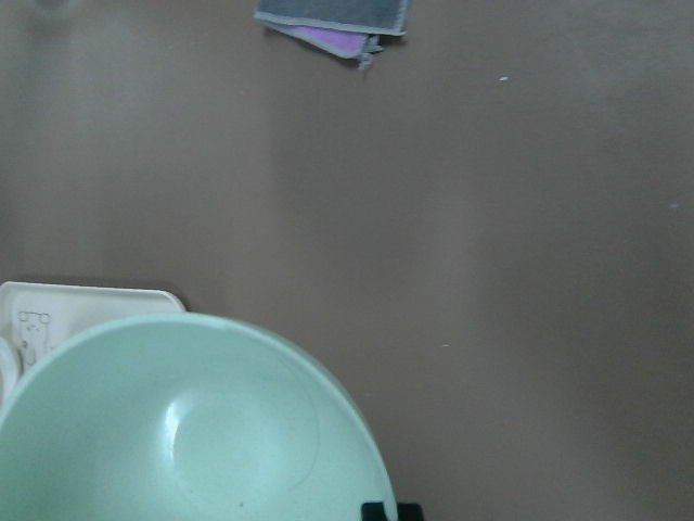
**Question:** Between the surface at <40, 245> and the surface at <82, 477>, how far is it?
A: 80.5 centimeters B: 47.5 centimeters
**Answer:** B

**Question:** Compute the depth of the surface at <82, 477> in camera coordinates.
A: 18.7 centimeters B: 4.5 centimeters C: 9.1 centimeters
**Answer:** A

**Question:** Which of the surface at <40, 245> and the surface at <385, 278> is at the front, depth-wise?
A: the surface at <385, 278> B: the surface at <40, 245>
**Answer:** A

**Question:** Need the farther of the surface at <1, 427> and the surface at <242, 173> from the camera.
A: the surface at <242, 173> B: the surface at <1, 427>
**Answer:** A

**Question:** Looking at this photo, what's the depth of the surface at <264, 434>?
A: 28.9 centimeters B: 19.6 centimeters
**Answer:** B

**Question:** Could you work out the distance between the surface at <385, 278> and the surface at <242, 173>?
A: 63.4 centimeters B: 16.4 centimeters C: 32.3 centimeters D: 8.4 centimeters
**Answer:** B

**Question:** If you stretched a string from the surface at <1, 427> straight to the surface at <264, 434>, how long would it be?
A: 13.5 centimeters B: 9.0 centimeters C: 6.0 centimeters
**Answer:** B

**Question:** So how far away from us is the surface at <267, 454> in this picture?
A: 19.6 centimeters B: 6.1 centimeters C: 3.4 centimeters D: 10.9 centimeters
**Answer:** A

